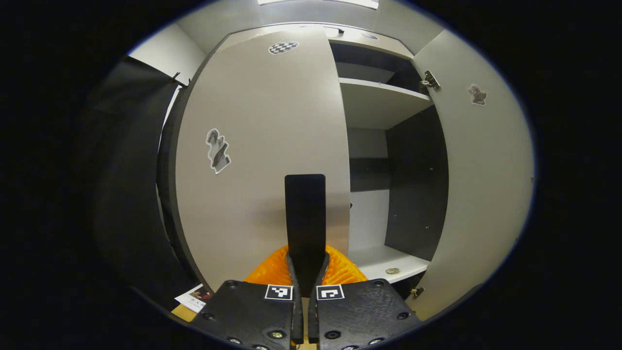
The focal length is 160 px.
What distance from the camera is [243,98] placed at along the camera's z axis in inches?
6.82

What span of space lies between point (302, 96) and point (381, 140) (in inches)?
15.32

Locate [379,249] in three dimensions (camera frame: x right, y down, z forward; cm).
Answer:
(24.9, 28.9, 45.9)

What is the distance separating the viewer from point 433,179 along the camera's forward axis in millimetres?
273

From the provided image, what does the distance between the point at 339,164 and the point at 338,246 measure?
4.59 inches

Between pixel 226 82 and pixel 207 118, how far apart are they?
75 millimetres

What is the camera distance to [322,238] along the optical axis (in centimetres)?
11.3

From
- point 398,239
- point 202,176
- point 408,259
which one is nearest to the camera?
point 202,176

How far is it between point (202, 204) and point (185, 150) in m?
0.091

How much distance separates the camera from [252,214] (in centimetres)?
17.4

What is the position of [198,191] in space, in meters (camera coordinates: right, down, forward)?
(-0.148, 0.021, 0.169)

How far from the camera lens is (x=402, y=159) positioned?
398mm

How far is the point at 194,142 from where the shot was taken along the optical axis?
16.8cm

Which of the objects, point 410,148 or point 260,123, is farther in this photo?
point 410,148

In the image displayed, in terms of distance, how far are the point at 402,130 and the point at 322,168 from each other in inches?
13.94

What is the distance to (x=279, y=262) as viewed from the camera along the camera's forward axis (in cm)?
10.6

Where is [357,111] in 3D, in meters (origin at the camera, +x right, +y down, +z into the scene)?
(0.115, -0.179, 0.328)

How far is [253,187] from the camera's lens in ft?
0.572

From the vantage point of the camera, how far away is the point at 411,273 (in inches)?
9.36

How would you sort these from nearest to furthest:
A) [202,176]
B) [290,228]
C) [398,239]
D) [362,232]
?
[290,228], [202,176], [398,239], [362,232]

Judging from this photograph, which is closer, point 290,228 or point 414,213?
point 290,228

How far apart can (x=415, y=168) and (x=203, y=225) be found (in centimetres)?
46.9

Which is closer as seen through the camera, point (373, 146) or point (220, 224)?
point (220, 224)
